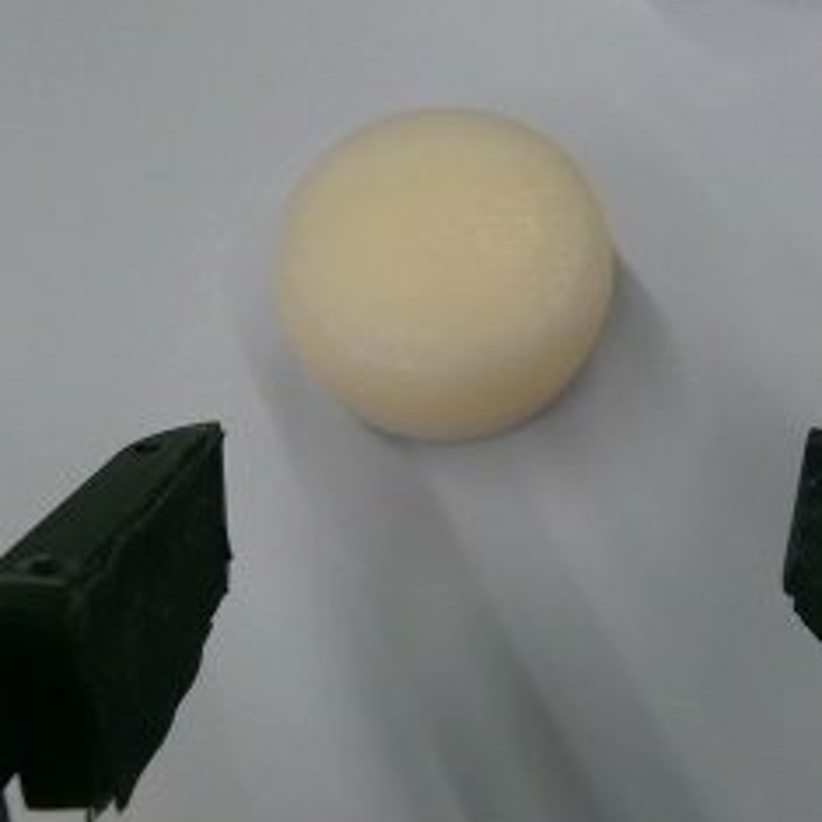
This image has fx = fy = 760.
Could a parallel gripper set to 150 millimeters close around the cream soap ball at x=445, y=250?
yep

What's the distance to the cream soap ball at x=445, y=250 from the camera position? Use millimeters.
136 millimeters

